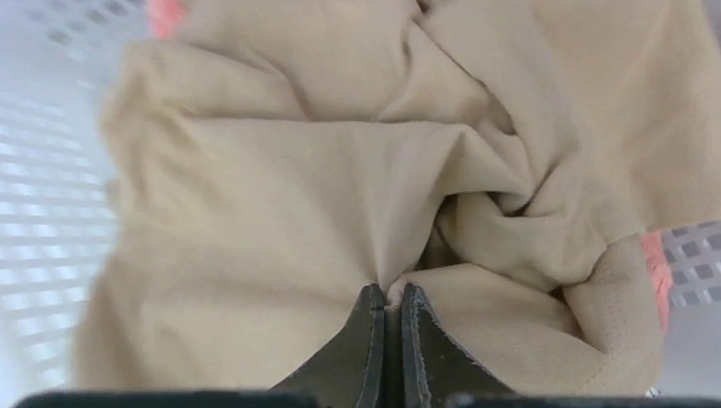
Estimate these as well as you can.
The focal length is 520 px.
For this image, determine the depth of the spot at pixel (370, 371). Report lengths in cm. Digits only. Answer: 8.4
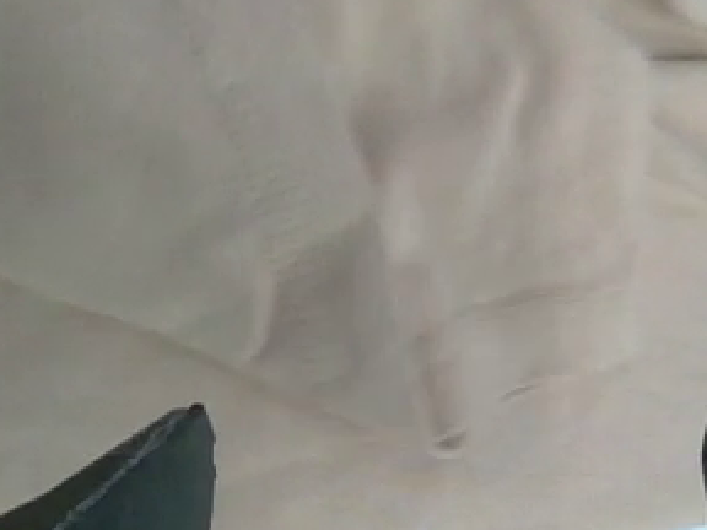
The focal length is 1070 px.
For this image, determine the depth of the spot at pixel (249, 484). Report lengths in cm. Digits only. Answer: 22.4
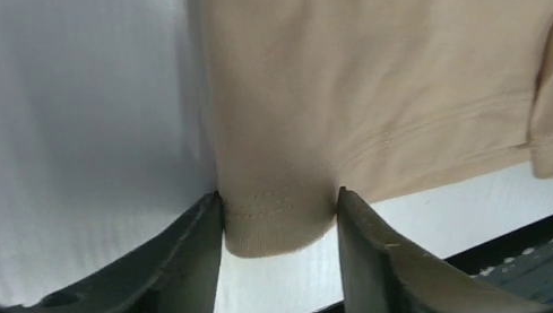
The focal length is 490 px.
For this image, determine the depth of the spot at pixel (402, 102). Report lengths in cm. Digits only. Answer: 16.3
